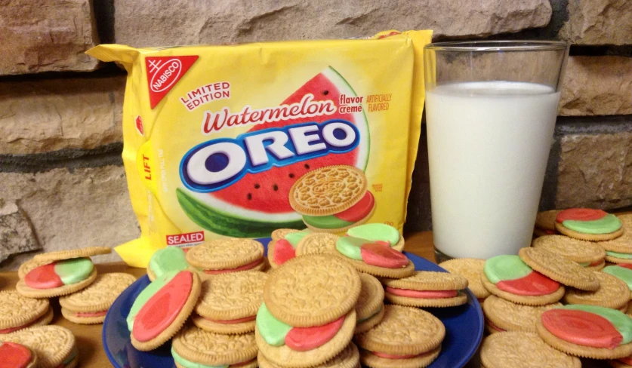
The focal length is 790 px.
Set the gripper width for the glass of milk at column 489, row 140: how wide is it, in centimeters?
About 8.3 cm

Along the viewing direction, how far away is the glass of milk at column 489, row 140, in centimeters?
About 51.8 cm

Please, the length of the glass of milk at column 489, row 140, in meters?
About 0.146 m

